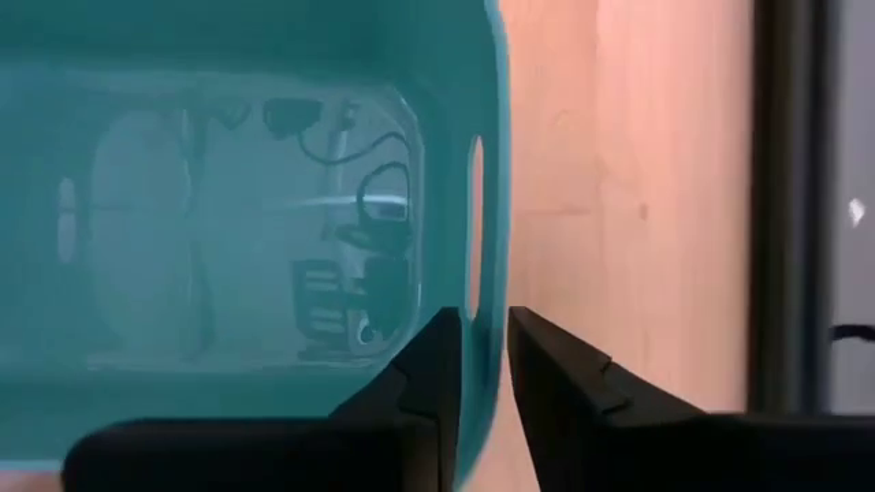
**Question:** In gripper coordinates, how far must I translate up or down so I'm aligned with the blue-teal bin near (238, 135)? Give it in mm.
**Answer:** Up: 37 mm

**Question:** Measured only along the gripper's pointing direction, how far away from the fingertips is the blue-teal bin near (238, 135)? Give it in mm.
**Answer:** 77 mm

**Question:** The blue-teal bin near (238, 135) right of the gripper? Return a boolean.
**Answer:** False

